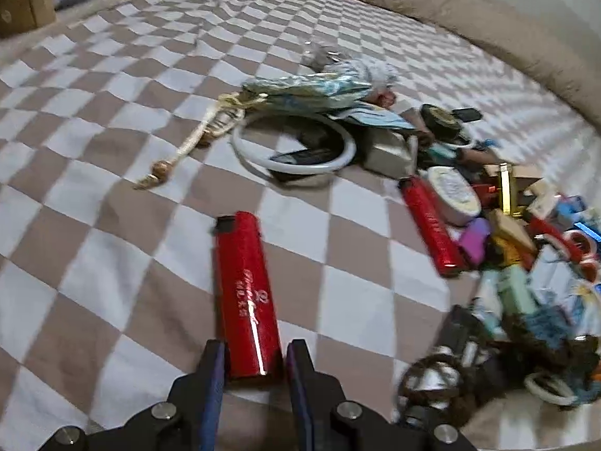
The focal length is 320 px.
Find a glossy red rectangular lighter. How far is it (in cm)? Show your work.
Location: (249, 317)
Opposite edges: (221, 297), (270, 291)
Size in the image = sqrt((270 - 221)^2 + (297 - 291)^2) = 49 px
True size: about 2.0 cm
Depth = focal length * true size / size in the image = 320 * 2.0 / 49 = 13.1 cm
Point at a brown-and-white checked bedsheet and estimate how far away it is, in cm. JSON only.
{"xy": [26, 296], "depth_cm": 12.2}
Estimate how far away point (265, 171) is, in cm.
18.8
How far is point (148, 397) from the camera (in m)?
0.108
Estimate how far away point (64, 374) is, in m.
0.108
